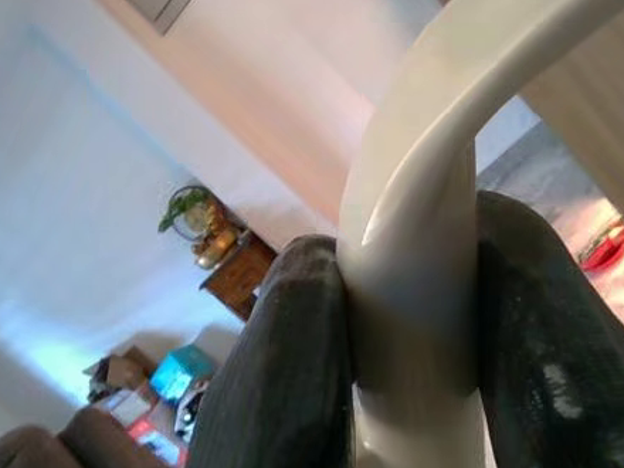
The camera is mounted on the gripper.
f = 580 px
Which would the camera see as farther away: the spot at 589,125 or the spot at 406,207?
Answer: The spot at 589,125.
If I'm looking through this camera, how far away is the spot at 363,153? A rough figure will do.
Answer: 77 millimetres.
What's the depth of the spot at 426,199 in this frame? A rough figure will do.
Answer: 67 millimetres.
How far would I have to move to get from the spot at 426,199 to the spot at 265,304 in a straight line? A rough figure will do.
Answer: 24 millimetres.
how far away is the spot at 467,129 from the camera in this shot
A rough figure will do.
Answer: 62 millimetres.
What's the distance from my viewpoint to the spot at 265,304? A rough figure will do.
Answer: 72 millimetres.
